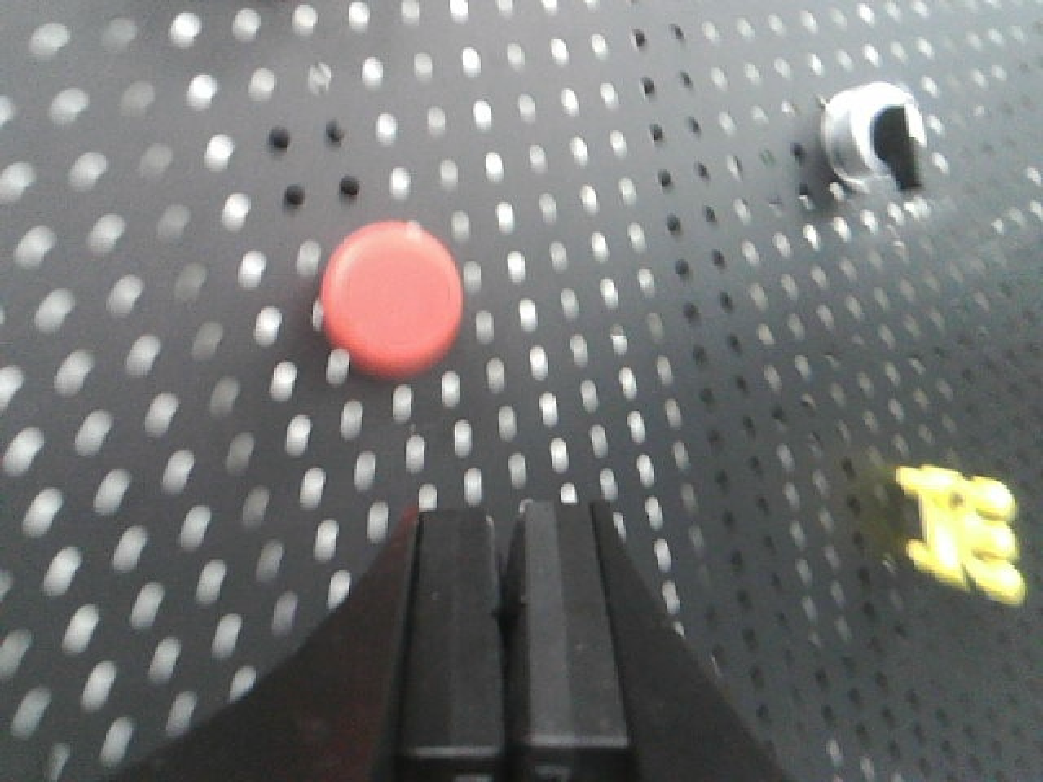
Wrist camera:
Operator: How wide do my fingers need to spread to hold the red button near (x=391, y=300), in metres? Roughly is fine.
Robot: 0.04
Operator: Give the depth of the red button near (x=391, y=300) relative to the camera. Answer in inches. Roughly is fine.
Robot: 9
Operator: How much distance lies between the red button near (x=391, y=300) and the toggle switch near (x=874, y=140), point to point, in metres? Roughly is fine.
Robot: 0.20
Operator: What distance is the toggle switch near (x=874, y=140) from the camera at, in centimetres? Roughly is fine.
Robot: 31
